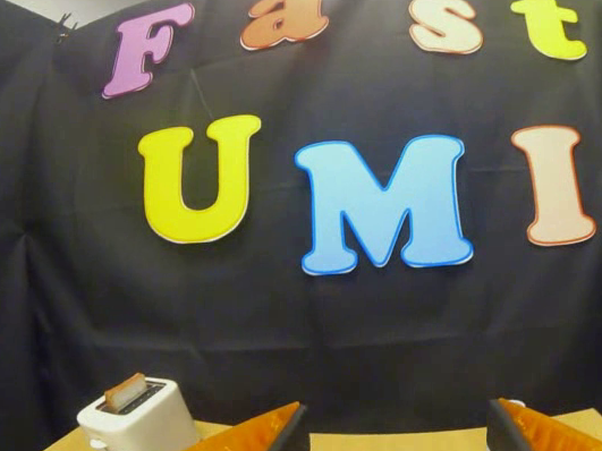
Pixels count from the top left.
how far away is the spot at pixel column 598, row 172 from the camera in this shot 61.6 cm
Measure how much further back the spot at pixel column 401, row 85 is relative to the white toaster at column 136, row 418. 25.3 cm
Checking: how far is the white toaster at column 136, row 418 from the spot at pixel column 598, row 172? 104.9 cm
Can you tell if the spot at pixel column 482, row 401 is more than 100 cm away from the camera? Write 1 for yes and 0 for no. 0
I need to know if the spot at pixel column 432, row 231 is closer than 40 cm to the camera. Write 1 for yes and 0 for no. 0
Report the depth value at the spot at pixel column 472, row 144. 68.7 cm
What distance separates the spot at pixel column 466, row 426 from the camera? 63.8 cm
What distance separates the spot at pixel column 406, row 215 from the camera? 70.7 cm
